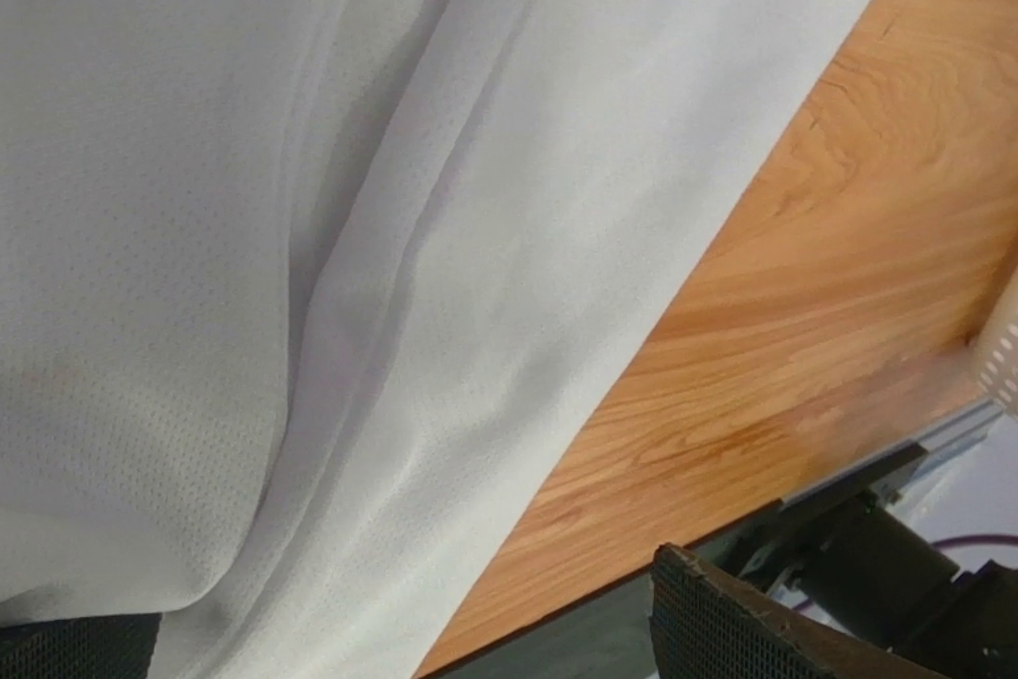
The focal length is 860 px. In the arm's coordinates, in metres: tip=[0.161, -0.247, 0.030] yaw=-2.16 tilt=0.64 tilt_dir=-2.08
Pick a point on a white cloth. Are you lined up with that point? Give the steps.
White cloth: pixel (114, 285)
Spot straight below the gripper: (363, 513)
Error right in the image ~ -0.028 m
Error up in the image ~ 0.057 m
Image right, in the arm's axes = (cos(yaw), sin(yaw)) = (cos(-2.16), sin(-2.16)) = (-0.556, -0.831)
Image up, in the arm's axes = (-sin(yaw), cos(yaw)) = (0.831, -0.556)
Move = error right * image right + error up * image up = -0.028 * (-0.556, -0.831) + 0.057 * (0.831, -0.556) = (0.063, -0.008) m
Goal = tip + move = (0.161, -0.247) + (0.063, -0.008) = (0.224, -0.255) m
Length of the move = sqrt(0.063**2 + (-0.008)**2) = 0.064 m
Lined up (within 0.02 m)? 0.064 >= 0.02, so no
